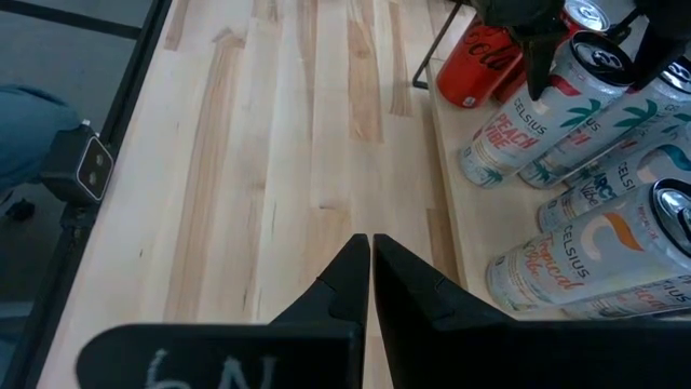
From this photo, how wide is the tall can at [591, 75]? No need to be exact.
54 mm
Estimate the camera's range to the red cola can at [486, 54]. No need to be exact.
349 mm
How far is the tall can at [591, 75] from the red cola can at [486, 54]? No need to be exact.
123 mm
